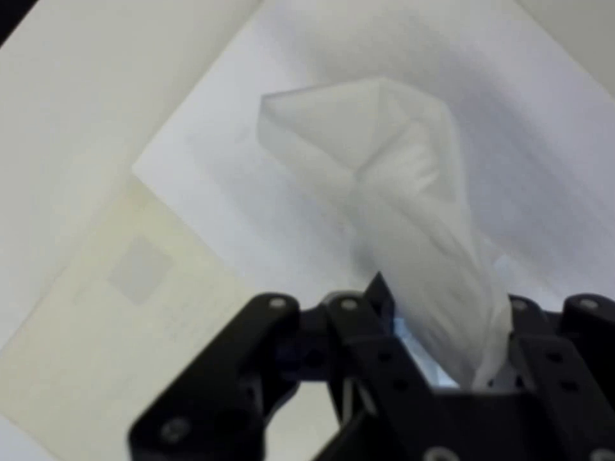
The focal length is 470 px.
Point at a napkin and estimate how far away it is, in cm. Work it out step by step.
Position in the image: (380, 173)
Opposite edges: (323, 86), (512, 323)
Size in pixels = sqrt((512 - 323)^2 + (323 - 86)^2) = 303 px
True size: about 8.9 cm
Depth = focal length * true size / size in pixels = 470 * 8.9 / 303 = 13.8 cm
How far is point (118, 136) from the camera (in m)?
0.210
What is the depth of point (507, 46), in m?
0.172
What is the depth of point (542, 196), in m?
0.178
